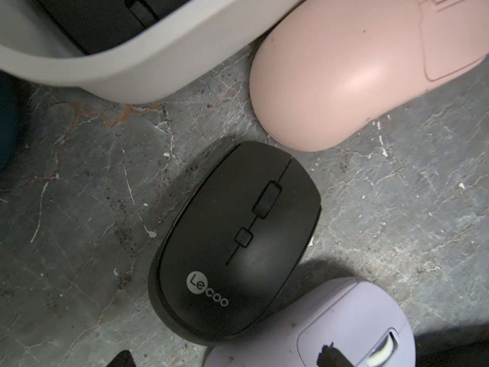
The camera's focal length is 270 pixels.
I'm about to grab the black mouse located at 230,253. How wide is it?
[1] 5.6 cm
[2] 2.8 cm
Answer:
[1]
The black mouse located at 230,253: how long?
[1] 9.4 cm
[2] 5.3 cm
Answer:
[1]
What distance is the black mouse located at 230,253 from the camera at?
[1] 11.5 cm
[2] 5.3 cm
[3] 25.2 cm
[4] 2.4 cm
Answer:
[1]
